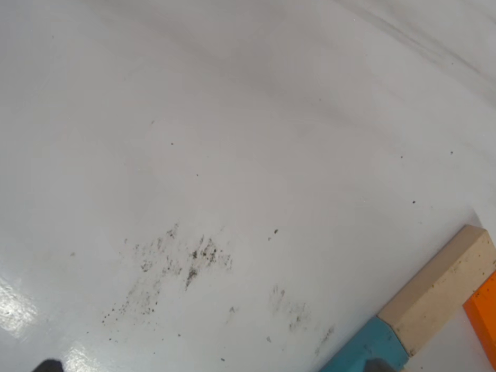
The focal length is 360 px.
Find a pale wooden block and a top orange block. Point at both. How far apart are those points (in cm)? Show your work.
Pale wooden block: at (436, 292), depth ≈ 22.6 cm
Top orange block: at (492, 310), depth ≈ 24.2 cm
Gap in the image plane ≈ 5.1 cm
Depth gap = 24.2 - 22.6 = 1.6 cm
Total distance = sqrt(gap in the image plane^2 + depth gap^2) = sqrt(5.1^2 + 1.6^2) = 5.3 cm
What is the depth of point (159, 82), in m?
0.178
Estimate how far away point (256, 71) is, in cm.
19.2
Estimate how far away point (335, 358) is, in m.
0.225
